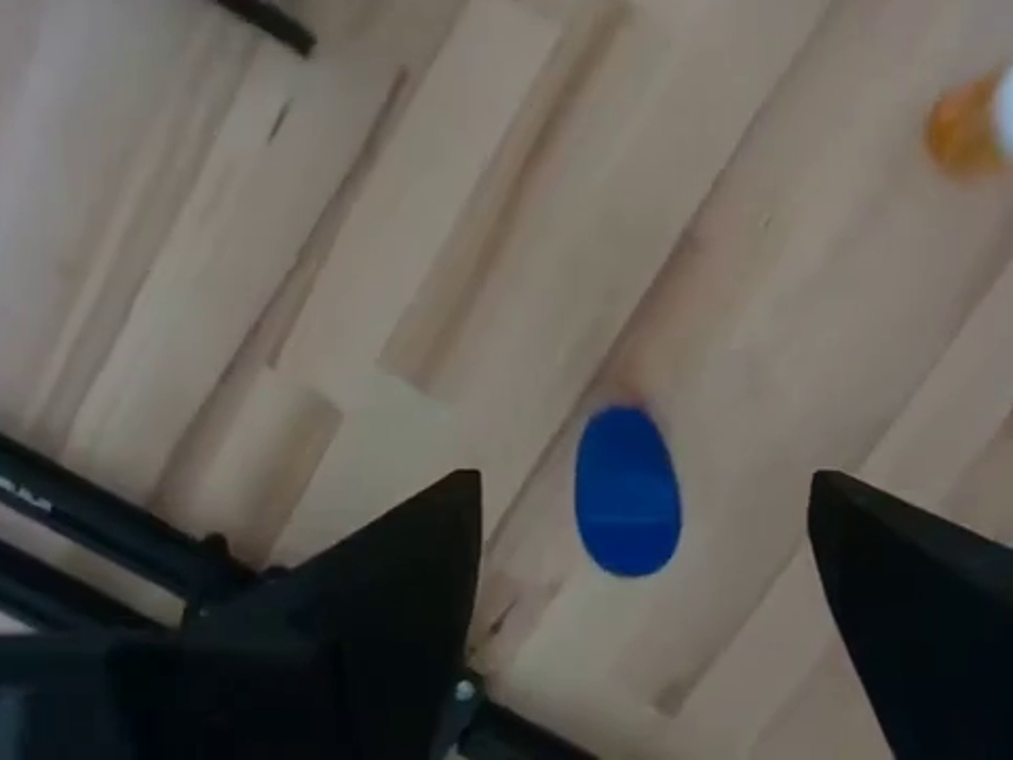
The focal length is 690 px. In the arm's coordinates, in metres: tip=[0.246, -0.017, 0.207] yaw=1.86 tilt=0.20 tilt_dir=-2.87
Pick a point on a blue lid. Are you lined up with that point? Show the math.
Blue lid: pixel (629, 490)
Going straight down, the gripper lands at: (615, 356)
Gap right in the image: about 0.002 m
Gap up in the image: about -0.038 m
Image right, in the arm's axes = (cos(yaw), sin(yaw)) = (cos(1.86), sin(1.86)) = (-0.285, 0.958)
Image up, in the arm's axes = (-sin(yaw), cos(yaw)) = (-0.958, -0.285)
Move = gap right * image right + gap up * image up = 0.002 * (-0.285, 0.958) + (-0.038) * (-0.958, -0.285) = (0.036, 0.013) m
Goal = tip + move = (0.246, -0.017) + (0.036, 0.013) = (0.282, -0.004) m
Distance to move = sqrt(0.036^2 + 0.013^2) = 0.038 m
Lined up (within 0.02 m)? 0.038 >= 0.02, so no
